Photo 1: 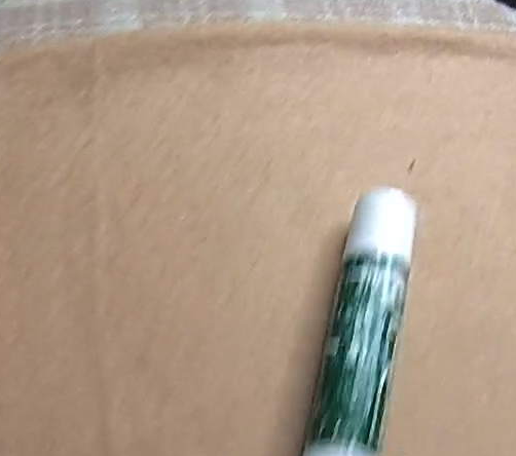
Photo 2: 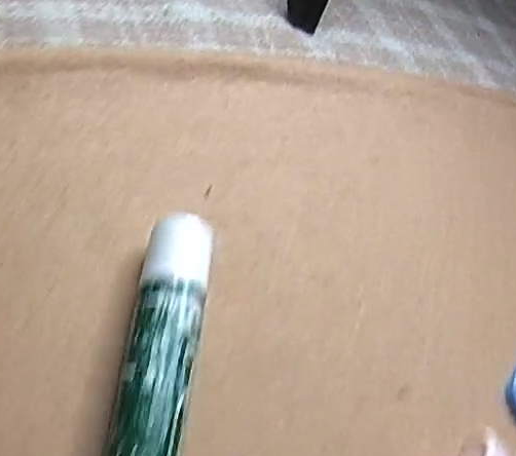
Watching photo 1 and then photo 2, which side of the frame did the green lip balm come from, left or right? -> Right.
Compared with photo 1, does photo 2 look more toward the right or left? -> Right.
